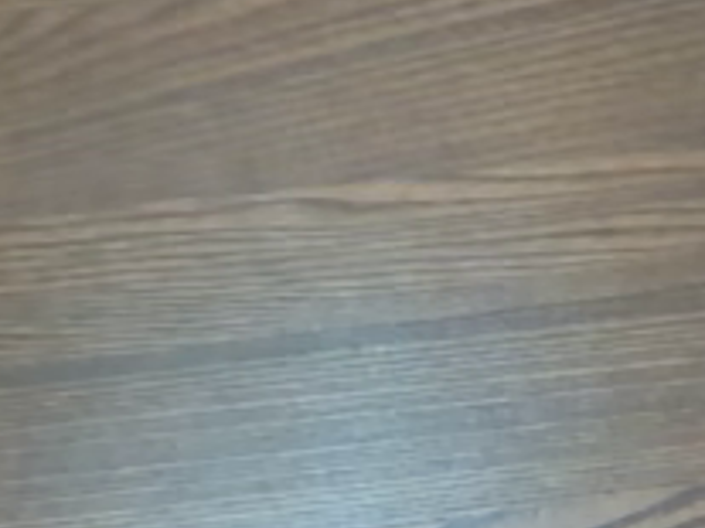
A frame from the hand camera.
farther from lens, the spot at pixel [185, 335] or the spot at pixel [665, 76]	the spot at pixel [665, 76]
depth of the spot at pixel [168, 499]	436 mm
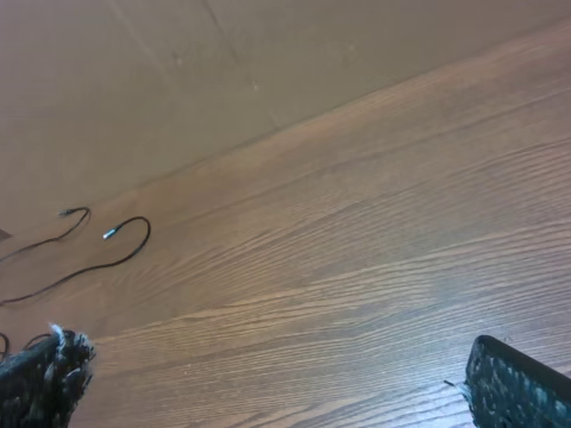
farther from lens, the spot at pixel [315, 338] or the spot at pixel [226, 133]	the spot at pixel [226, 133]
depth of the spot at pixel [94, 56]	678 mm
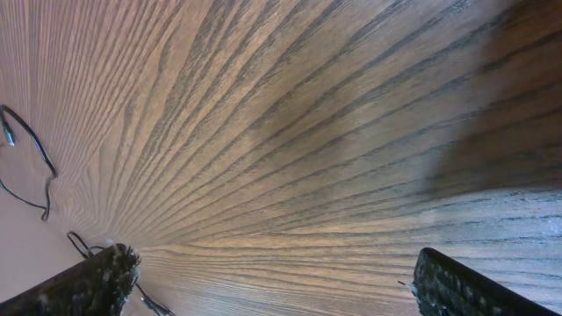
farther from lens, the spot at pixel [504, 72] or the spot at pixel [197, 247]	the spot at pixel [197, 247]
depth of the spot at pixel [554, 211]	85 mm
